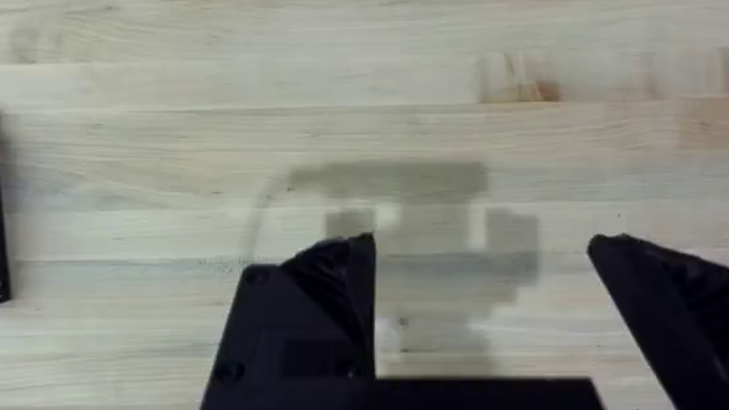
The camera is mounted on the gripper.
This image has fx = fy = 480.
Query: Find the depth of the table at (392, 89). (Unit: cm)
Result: 43.8
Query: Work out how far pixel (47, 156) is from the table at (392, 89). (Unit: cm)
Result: 32.8
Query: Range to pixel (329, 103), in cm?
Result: 44.0
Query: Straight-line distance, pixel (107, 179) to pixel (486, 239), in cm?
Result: 35.7
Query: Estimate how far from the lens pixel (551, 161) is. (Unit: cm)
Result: 43.3
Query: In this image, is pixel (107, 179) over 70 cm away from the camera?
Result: No.
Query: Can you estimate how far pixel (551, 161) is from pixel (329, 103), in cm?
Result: 21.1
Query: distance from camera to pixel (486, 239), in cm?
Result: 43.6
